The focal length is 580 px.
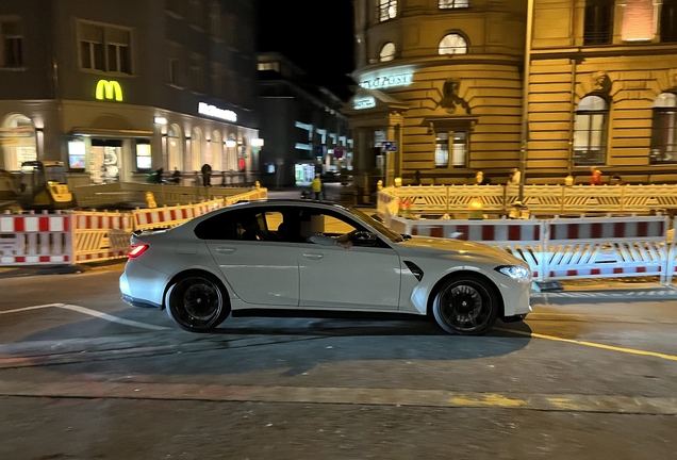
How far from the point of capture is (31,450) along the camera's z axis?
3926mm

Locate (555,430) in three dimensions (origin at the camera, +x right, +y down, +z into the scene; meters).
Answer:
(1.59, 1.47, 4.21)

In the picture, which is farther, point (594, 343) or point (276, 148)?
point (276, 148)

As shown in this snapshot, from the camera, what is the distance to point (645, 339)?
6547 mm

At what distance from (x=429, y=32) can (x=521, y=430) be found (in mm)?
24751

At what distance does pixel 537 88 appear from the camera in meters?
26.2

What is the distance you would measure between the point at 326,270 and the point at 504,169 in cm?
2213

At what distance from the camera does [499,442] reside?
13.2 ft

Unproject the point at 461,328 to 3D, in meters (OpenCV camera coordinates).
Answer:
(1.41, 1.13, 6.58)

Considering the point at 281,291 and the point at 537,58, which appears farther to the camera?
the point at 537,58

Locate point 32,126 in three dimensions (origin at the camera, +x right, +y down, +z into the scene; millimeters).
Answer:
(-15335, -5201, 28844)

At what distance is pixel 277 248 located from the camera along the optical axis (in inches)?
262

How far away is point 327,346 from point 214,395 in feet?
5.52

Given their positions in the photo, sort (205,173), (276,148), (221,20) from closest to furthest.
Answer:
(205,173) < (221,20) < (276,148)

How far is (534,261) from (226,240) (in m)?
5.27

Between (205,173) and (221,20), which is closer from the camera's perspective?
(205,173)

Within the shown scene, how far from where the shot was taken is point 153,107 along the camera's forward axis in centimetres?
3206

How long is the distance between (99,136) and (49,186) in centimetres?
1159

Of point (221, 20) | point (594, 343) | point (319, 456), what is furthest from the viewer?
point (221, 20)

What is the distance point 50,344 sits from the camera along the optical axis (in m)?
6.36

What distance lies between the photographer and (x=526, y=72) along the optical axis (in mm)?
15367

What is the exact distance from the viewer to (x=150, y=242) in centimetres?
691

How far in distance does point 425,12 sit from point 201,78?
18246mm
